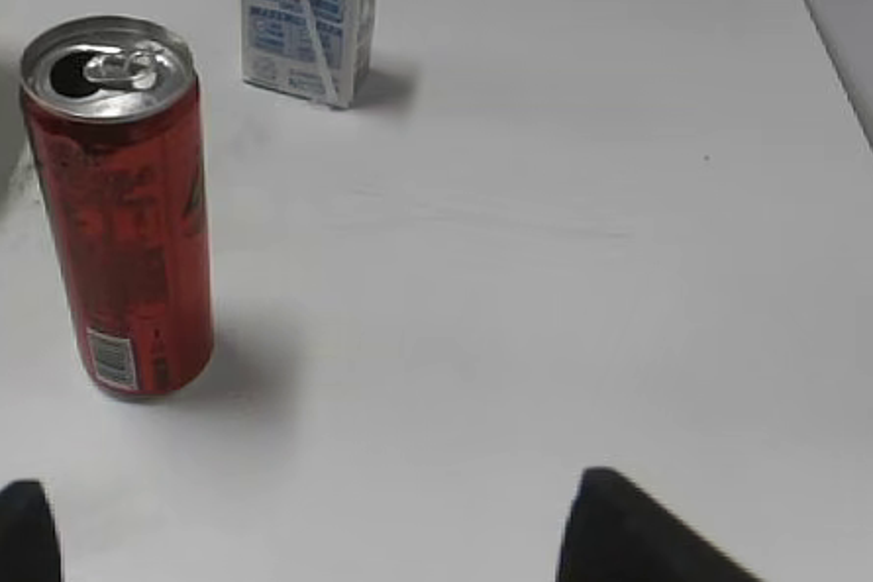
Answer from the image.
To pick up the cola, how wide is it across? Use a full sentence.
Width-wise, the cola comes in at 5.2 centimeters.
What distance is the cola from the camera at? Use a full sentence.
The estimated depth of the cola from the camera is 30.4 centimeters.
